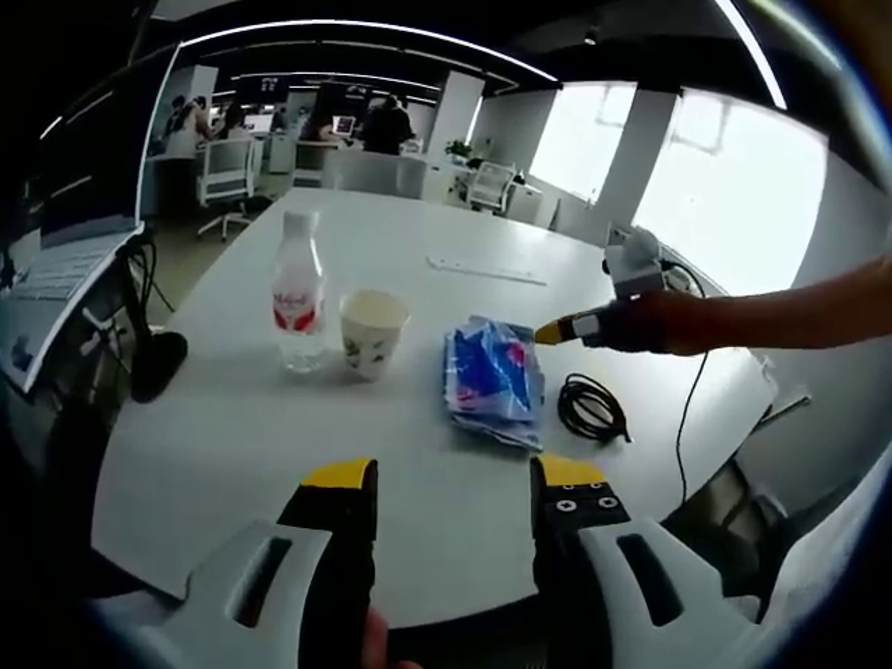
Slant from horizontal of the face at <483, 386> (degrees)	36
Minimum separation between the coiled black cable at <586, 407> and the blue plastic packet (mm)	23
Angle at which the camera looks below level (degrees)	36
